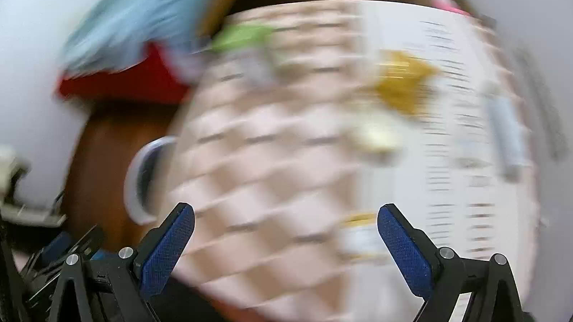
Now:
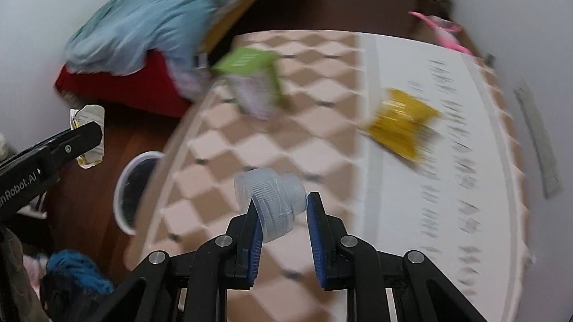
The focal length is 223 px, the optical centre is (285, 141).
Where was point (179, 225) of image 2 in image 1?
[199, 200]
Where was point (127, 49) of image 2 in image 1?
[125, 44]
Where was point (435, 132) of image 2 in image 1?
[437, 89]
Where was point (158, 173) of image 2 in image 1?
[175, 154]
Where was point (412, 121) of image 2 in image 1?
[416, 80]
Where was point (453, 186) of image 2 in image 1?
[459, 141]
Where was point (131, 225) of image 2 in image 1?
[148, 212]
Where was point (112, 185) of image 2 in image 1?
[125, 179]
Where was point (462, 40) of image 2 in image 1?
[458, 3]
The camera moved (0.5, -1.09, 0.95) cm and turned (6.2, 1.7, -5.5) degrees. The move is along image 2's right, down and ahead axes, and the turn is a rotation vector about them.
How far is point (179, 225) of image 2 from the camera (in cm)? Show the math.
Match in image 1: (199, 200)
Lens distortion: too large to triangulate
Depth ≈ 26.5 cm
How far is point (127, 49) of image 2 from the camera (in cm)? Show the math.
Match in image 1: (125, 44)
Lens distortion: too large to triangulate
Depth ≈ 56.9 cm
